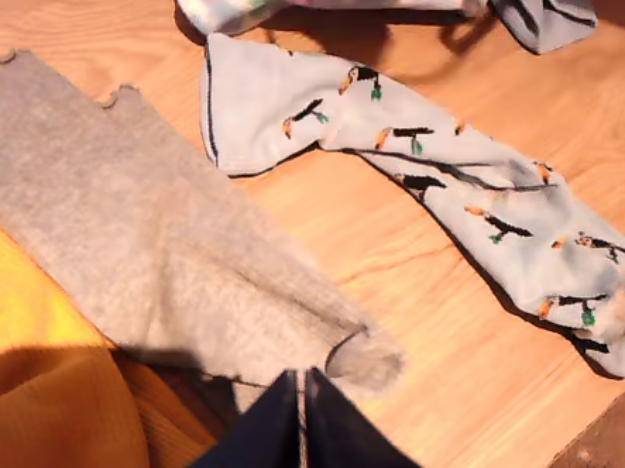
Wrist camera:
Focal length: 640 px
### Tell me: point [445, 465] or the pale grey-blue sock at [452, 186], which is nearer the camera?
Point [445, 465]

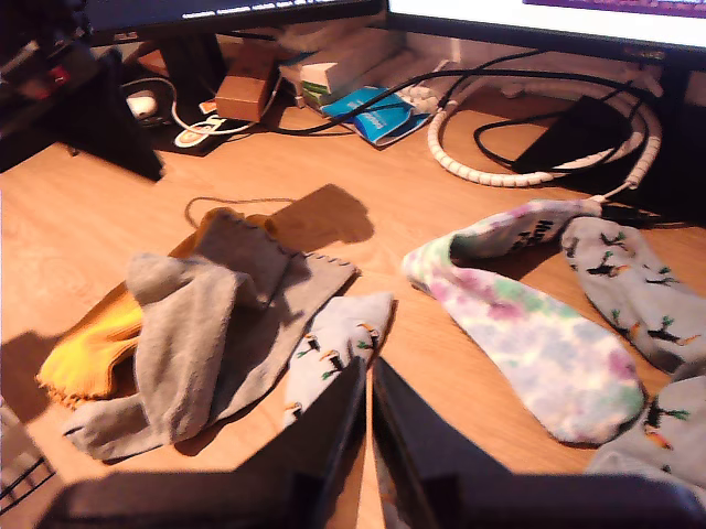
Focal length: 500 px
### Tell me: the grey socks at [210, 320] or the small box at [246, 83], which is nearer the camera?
The grey socks

